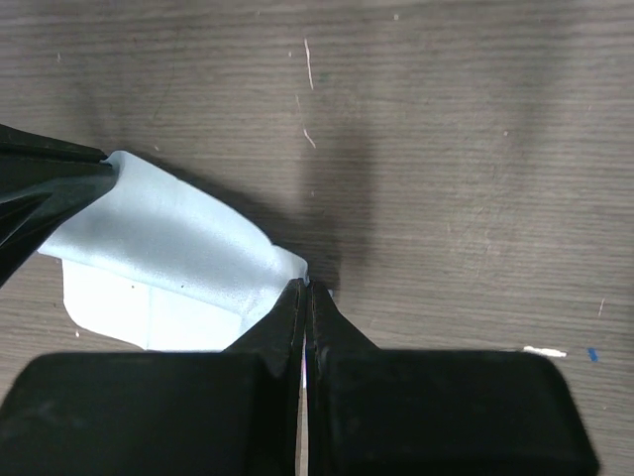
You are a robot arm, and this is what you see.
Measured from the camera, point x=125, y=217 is 17.3 cm away.
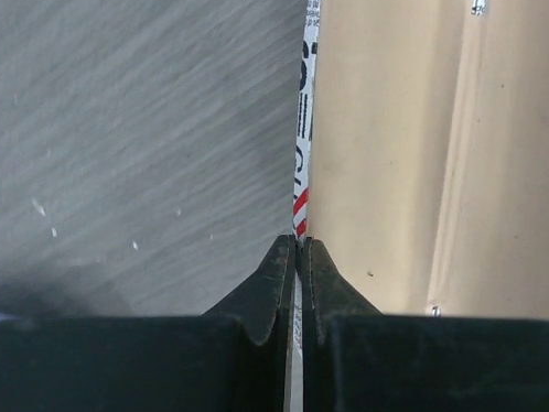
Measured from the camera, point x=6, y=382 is 3.3 cm away.
